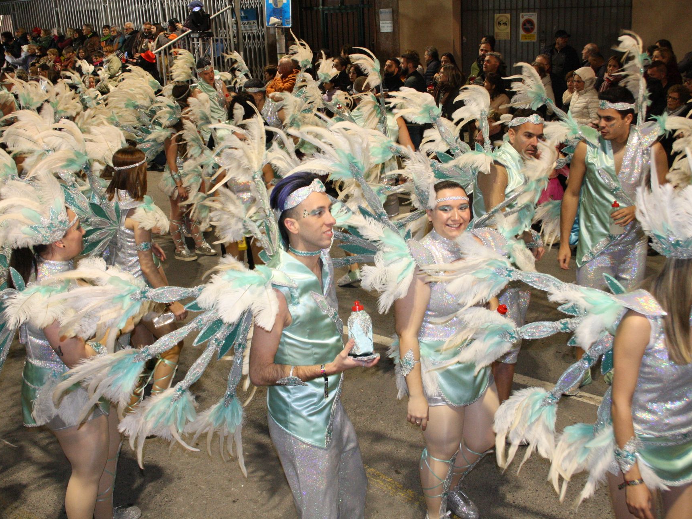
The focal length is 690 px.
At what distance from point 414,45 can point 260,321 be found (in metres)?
14.3

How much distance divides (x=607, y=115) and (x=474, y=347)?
249cm

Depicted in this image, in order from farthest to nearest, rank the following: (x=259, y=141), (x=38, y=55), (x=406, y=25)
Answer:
(x=38, y=55), (x=406, y=25), (x=259, y=141)

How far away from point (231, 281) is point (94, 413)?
1.11 m

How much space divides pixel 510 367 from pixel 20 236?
279cm

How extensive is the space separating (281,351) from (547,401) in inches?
44.8

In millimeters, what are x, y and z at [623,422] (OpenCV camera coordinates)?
(1013, 596, 2539)

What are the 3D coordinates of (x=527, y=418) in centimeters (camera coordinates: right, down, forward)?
(76, 67, 293)

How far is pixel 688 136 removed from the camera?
5.23m

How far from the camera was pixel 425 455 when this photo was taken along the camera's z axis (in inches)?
132

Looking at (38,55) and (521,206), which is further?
(38,55)

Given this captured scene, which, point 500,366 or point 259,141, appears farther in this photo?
point 500,366

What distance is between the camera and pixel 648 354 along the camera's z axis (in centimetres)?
258

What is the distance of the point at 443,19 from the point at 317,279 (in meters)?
13.5

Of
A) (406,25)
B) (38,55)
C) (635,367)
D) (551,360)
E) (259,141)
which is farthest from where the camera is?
(38,55)

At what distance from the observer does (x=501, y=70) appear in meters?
10.4

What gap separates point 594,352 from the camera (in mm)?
2836

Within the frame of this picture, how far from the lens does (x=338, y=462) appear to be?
301 centimetres

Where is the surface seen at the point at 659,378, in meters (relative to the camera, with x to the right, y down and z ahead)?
(1.17, 0.44, 2.59)

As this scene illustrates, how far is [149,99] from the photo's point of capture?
8.16 meters

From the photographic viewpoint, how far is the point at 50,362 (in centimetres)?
316

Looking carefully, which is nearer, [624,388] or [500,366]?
[624,388]

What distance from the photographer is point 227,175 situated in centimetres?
313
